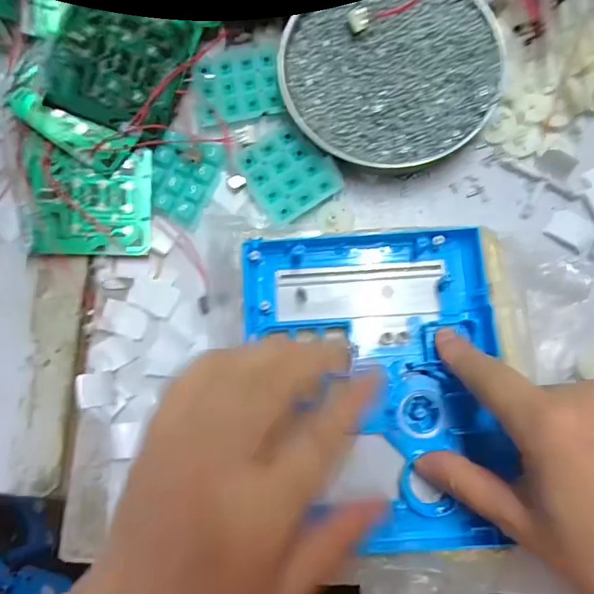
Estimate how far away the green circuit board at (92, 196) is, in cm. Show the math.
Edges: (27, 185), (151, 185)
Physical span ≈ 7.7 cm
Span in pixels = 151 − 27 = 124 px
Focal length ≈ 480 px
Depth = focal length × physical span / span in pixels = 480 × 7.7 / 124 = 29.8 cm
